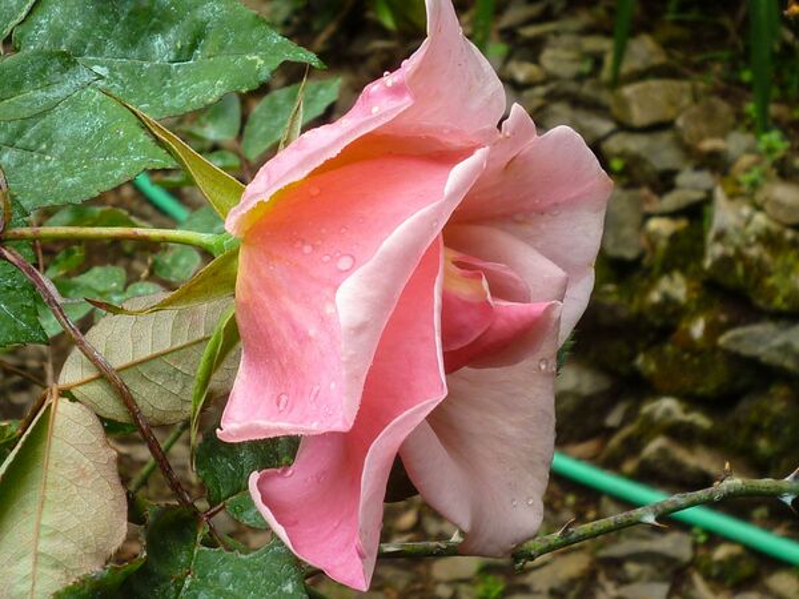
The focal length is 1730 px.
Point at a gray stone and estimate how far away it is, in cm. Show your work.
Position in the image: (653, 550)
Edge pixels: (601, 550), (693, 550)
Size in pixels = 693 - 601 = 92 px
True size ≈ 6.2 cm
Distance from the camera = focal length * true size / size in pixels = 1730 * 6.2 / 92 = 116.6 cm
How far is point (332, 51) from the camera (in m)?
1.536
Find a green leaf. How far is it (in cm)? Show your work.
Position in the image: (149, 361)
Edge pixels: (63, 388), (236, 354)
Size in pixels = sqrt((236 - 63)^2 + (388 - 354)^2) = 176 px
True size ≈ 3.7 cm
Distance from the camera = focal length * true size / size in pixels = 1730 * 3.7 / 176 = 36.4 cm
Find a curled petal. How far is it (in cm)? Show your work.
Position in the image: (365, 449)
Edge pixels: (306, 561), (440, 244)
Size in pixels = sqrt((440 - 306)^2 + (561 - 244)^2) = 344 px
True size ≈ 5.9 cm
Distance from the camera = focal length * true size / size in pixels = 1730 * 5.9 / 344 = 29.7 cm
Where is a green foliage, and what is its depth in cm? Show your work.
Position in the image: (212, 365)
Edge pixels: (191, 446), (232, 306)
Size in pixels = sqrt((232 - 191)^2 + (446 - 306)^2) = 146 px
True size ≈ 2.8 cm
Distance from the camera = focal length * true size / size in pixels = 1730 * 2.8 / 146 = 33.2 cm
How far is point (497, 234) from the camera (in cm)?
32.7
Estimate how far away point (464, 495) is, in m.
0.314
